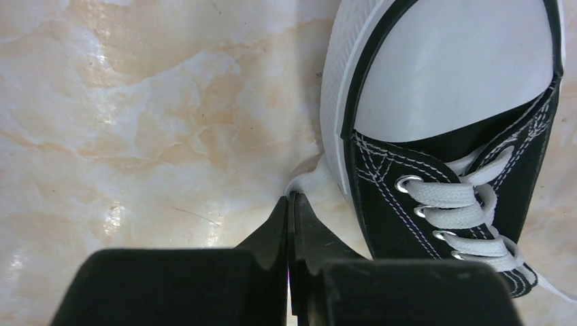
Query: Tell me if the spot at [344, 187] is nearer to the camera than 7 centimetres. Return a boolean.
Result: False
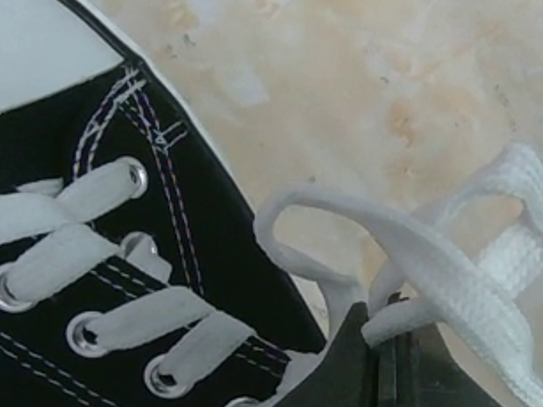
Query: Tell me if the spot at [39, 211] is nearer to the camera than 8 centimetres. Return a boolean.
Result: False
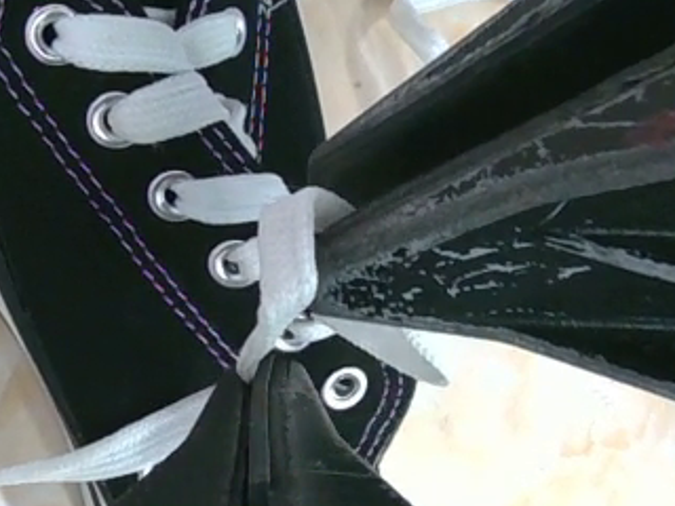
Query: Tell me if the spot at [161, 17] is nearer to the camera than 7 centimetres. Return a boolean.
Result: False
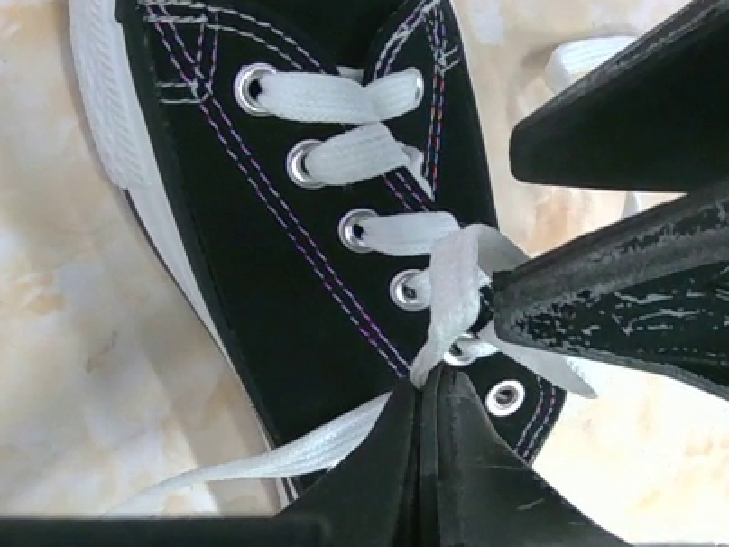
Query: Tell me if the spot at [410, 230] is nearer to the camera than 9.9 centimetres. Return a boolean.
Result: False
